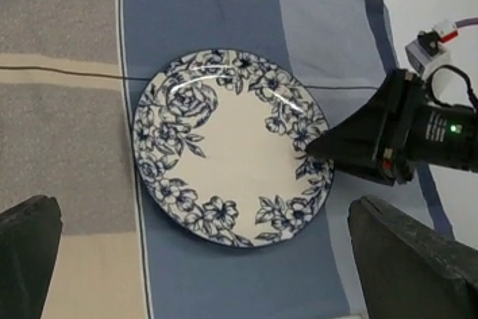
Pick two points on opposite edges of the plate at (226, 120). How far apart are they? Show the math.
Real size ≈ 21.3 cm
Edges: (232, 50), (232, 245)
Size in the image = 245 - 50 = 195 px
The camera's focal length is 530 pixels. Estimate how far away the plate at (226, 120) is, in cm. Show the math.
Depth = focal length × real size / size in the image = 530 × 21.3 / 195 = 57.9 cm
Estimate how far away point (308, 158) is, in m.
0.582
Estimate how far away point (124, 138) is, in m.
0.508
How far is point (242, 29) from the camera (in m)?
0.617
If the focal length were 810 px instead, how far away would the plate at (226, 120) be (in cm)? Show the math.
Depth = focal length × real size / size in the image = 810 × 21.3 / 195 = 88.5 cm
